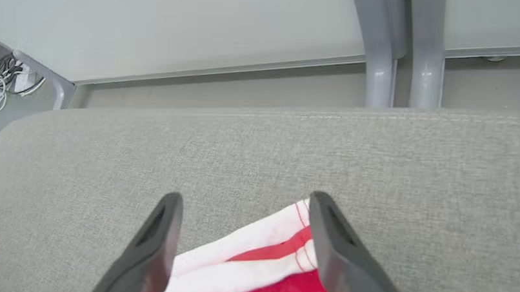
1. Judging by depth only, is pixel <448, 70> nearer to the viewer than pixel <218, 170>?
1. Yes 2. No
2
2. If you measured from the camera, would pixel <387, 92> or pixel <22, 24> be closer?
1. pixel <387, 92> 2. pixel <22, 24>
1
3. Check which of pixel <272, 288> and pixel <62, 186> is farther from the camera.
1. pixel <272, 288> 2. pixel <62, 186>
2
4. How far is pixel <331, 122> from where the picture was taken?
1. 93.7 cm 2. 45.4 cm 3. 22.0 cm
3
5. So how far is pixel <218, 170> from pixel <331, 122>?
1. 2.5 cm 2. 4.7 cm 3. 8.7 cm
3
